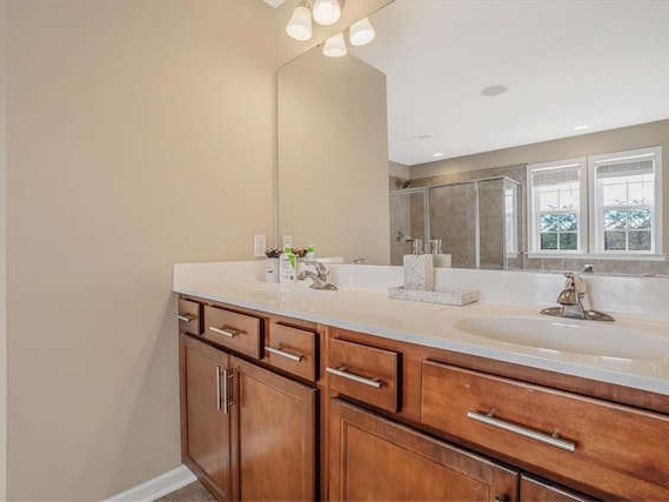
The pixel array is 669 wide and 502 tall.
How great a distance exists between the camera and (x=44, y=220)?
49.1 inches

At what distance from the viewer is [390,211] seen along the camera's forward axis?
1.54m

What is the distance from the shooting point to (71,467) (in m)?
1.31

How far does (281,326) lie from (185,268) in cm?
76

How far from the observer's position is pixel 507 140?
1232mm

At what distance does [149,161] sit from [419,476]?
149 cm

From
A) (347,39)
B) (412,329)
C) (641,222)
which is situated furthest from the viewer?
(347,39)

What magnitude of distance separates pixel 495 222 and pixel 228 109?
135cm

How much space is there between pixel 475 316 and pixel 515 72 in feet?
2.70

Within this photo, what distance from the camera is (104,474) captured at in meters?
1.39

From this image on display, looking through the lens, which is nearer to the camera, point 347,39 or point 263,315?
point 263,315

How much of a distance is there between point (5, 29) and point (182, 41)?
2.11 feet

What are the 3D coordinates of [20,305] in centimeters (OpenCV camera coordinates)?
(-108, 19, 120)

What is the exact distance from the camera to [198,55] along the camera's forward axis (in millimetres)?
1671

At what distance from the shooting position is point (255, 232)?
1.91m

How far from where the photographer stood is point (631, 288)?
100 cm

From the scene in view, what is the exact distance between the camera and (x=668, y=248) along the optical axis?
0.98 m

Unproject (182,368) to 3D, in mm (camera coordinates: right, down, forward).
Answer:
(-667, 516, 1561)

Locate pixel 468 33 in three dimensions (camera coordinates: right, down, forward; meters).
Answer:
(0.48, -0.79, 1.33)

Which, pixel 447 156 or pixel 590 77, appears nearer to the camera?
pixel 590 77

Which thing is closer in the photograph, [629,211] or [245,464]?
[629,211]

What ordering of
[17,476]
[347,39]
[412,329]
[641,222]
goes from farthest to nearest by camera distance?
[347,39]
[17,476]
[641,222]
[412,329]

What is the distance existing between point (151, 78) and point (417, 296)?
1419 millimetres
